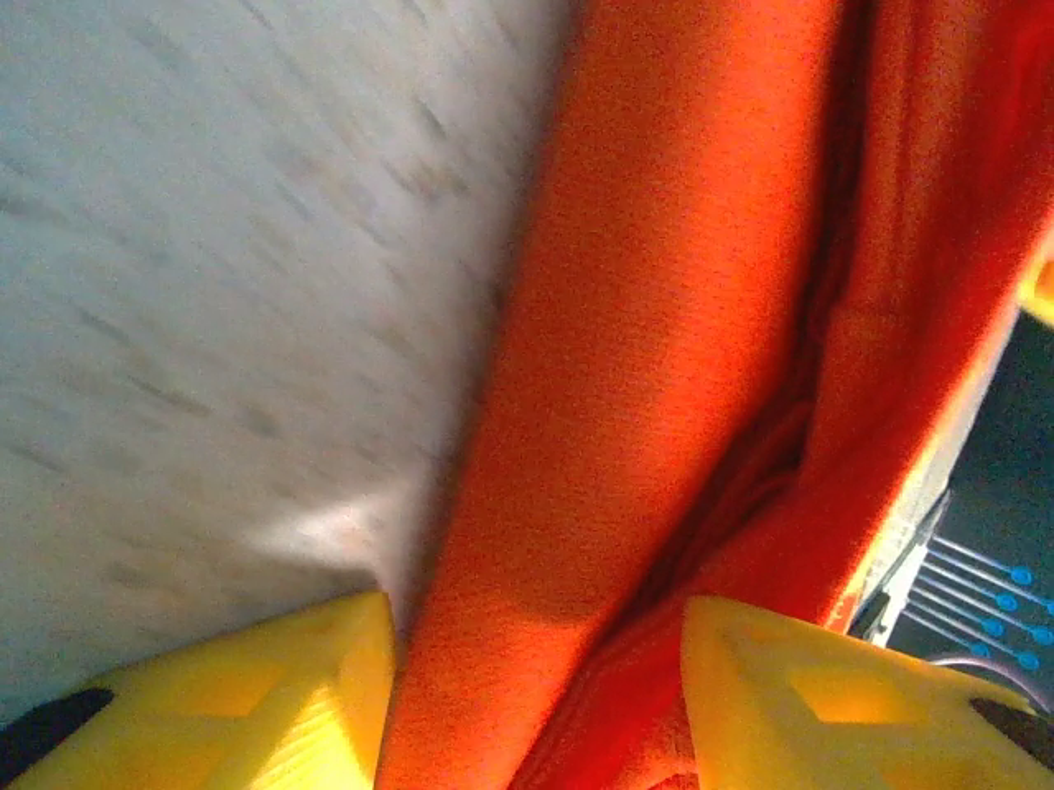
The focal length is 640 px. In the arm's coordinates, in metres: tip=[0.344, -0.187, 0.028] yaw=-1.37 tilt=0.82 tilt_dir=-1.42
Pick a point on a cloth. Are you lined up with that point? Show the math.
Cloth: at (792, 213)
Going straight down, the gripper lands at: (513, 612)
Offset right in the image: about 0.049 m
Offset up in the image: about 0.052 m
Image right, in the arm's axes = (cos(yaw), sin(yaw)) = (cos(-1.37), sin(-1.37)) = (0.199, -0.980)
Image up, in the arm's axes = (-sin(yaw), cos(yaw)) = (0.980, 0.199)
Move = offset right * image right + offset up * image up = 0.049 * (0.199, -0.980) + 0.052 * (0.980, 0.199) = (0.061, -0.038) m
Target = tip + move = (0.344, -0.187) + (0.061, -0.038) = (0.405, -0.225) m
Length of the move = sqrt(0.061^2 + (-0.038)^2) = 0.072 m
Lined up (within 0.02 m)? 0.072 >= 0.02, so no
